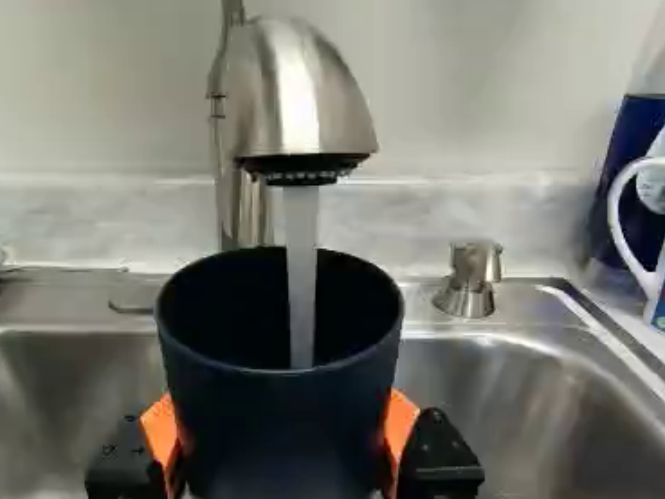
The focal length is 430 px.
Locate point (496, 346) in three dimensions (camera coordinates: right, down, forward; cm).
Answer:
(13.1, 8.1, 36.0)

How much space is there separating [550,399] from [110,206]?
43.9 centimetres

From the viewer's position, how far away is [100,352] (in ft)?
1.12

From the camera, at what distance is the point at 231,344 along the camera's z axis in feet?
0.49

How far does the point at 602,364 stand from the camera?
33.1 centimetres

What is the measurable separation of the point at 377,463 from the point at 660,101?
386 millimetres

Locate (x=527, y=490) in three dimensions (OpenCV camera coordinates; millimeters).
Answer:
(163, 203, 355)

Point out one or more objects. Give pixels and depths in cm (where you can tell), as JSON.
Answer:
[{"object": "soap pump", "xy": [473, 281], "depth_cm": 38.7}, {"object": "faucet", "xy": [298, 96]}]

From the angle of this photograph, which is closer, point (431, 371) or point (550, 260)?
point (431, 371)

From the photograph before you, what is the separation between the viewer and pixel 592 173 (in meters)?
0.47

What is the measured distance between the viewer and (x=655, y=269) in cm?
38.6

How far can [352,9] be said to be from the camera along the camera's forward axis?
0.41 m

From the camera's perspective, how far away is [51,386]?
343mm

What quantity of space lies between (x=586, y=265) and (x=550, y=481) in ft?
0.73

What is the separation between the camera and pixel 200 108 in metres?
0.43

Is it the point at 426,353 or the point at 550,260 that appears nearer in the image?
the point at 426,353

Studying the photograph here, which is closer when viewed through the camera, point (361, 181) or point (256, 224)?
point (256, 224)

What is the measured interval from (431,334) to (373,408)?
0.27m
